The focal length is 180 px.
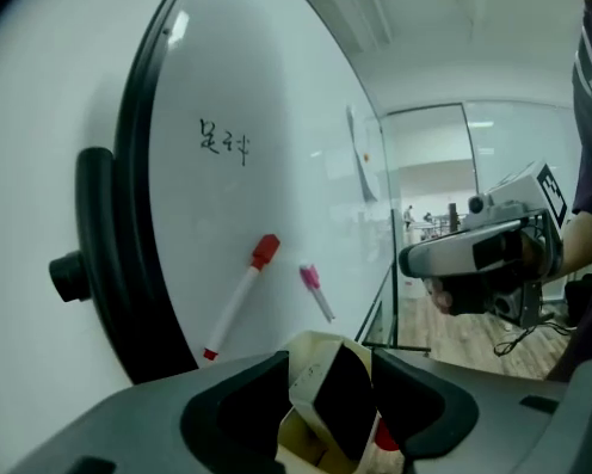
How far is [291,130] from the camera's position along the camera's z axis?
0.707 feet

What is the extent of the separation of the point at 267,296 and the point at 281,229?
0.222 ft

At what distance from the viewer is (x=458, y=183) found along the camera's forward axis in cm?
259.5

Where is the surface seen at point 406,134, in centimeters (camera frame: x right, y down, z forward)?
(187.9, -192.3, 269.3)

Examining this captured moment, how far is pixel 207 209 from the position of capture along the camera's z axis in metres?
0.12

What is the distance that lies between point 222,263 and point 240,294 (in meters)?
0.03

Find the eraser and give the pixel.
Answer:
[340, 401]

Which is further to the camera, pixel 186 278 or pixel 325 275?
pixel 325 275

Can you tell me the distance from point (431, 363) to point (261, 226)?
0.512ft

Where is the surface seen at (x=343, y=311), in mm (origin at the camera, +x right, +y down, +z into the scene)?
(83, 134, 299)

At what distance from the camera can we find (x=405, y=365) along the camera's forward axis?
0.174ft

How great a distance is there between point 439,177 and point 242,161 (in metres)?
3.99

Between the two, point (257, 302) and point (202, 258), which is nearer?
point (202, 258)

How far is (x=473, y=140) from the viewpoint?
1586mm

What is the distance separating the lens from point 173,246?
4.05 inches

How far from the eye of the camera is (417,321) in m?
1.76

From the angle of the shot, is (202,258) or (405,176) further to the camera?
(405,176)

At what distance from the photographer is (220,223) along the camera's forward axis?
131 millimetres
